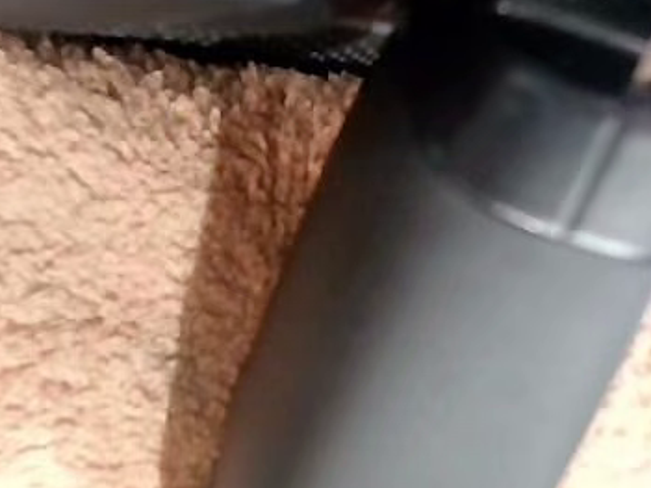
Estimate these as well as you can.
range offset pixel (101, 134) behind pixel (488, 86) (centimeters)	2.0
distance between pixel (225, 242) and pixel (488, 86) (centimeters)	4.6
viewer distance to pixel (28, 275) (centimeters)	8.3
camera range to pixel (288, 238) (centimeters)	8.8
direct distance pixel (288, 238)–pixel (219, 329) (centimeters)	1.9
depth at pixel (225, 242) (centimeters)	8.9
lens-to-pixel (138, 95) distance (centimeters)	8.2
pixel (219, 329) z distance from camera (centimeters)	9.1
